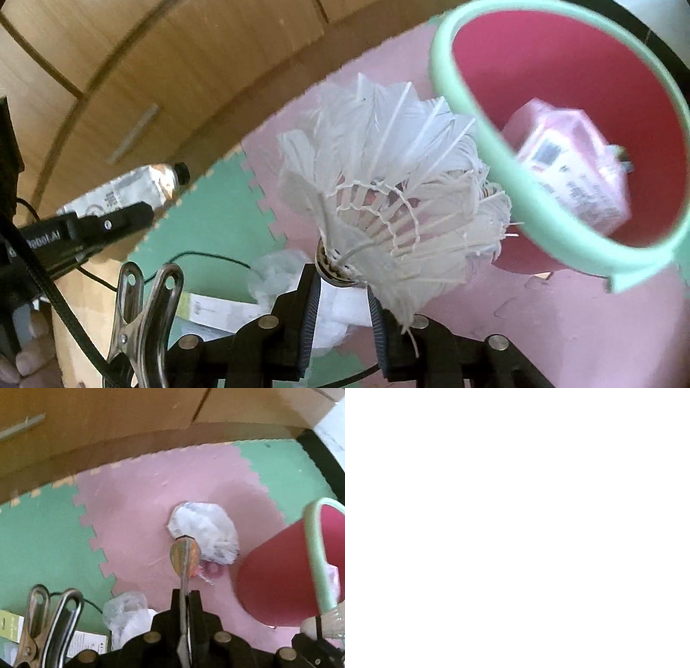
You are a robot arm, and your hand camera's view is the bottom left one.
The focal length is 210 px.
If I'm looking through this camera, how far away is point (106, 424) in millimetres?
337 mm
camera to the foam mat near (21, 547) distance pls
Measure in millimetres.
353 mm
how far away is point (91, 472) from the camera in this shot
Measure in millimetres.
473 mm
